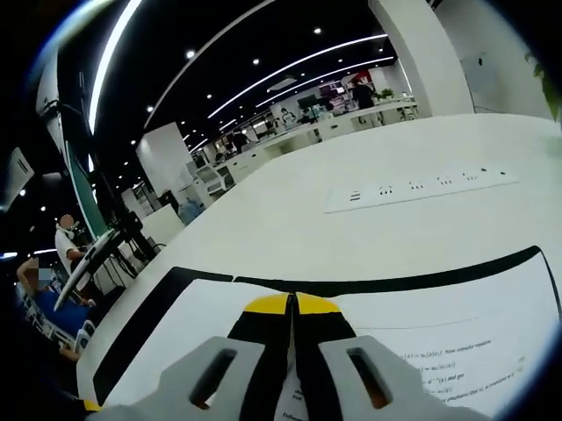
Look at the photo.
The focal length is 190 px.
Compared to the spot at pixel (377, 178), how much farther from the lens is the spot at pixel (175, 147)?
Answer: about 357 centimetres
Camera distance of the spot at pixel (152, 110)?
Answer: about 260 centimetres
Find the real distance, not the image one, between the spot at pixel (299, 151) and the spot at pixel (175, 147).
Answer: about 444 centimetres
Between the spot at pixel (202, 295) and the spot at pixel (388, 132), which is further from where the shot was taken?
Answer: the spot at pixel (388, 132)
